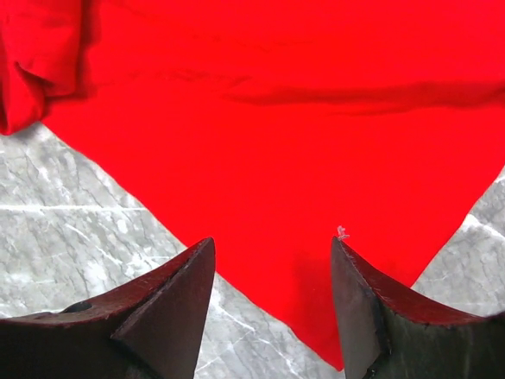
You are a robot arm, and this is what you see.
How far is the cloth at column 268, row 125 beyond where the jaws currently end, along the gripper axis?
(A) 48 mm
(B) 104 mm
(B) 104 mm

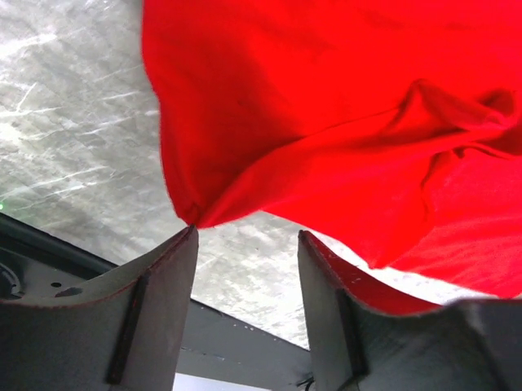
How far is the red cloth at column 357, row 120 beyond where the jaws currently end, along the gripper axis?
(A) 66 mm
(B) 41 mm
(A) 66 mm

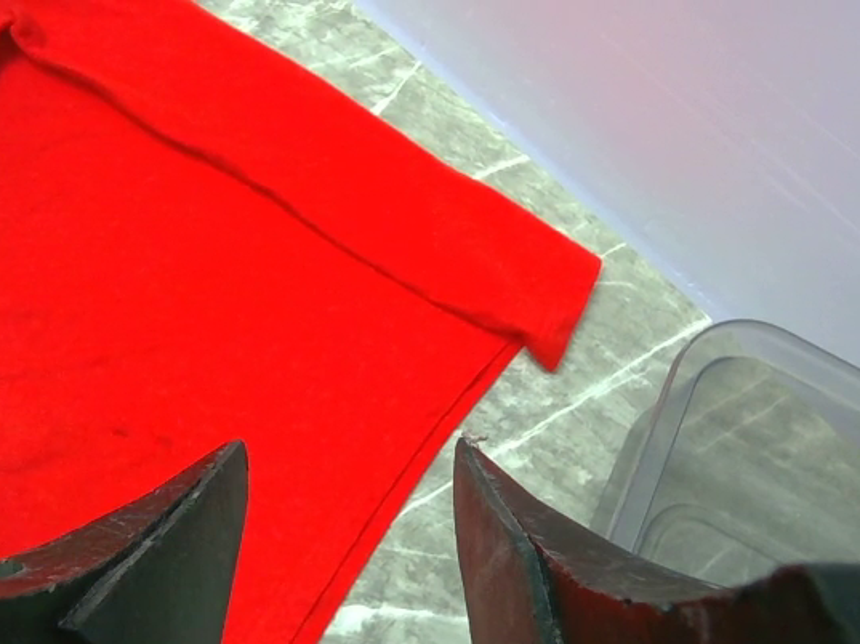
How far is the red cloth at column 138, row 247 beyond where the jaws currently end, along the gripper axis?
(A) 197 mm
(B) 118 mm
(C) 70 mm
(A) 197 mm

